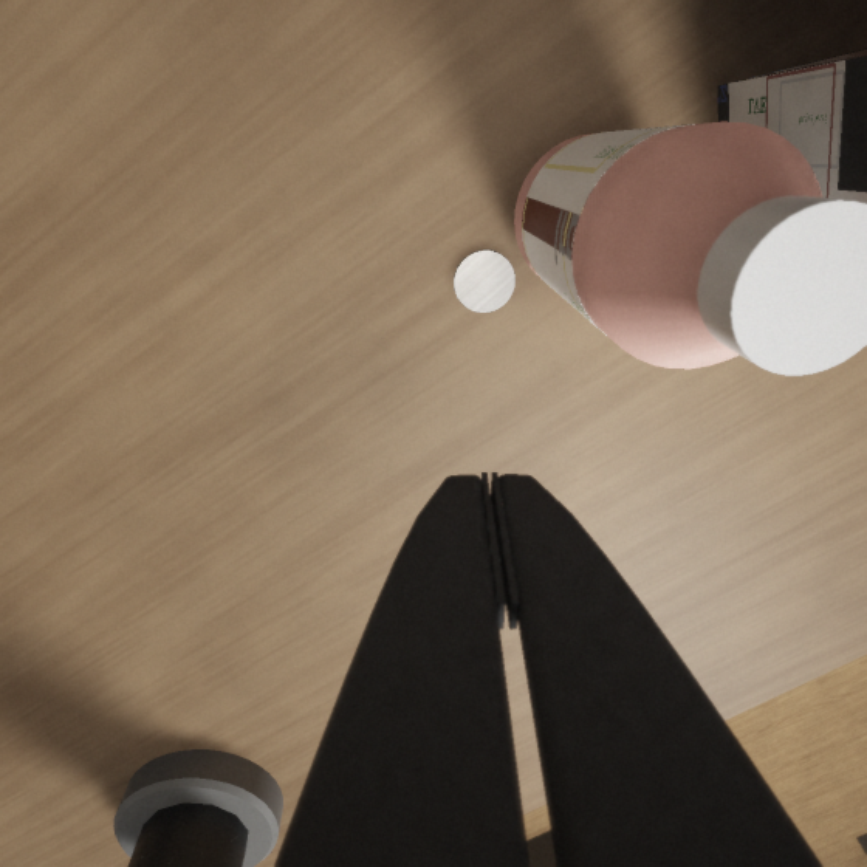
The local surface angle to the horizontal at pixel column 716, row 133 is 61°.
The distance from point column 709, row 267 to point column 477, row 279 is 0.13 metres.
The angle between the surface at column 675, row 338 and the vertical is 29°.
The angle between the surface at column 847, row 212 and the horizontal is 0°.
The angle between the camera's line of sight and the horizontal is 65°.
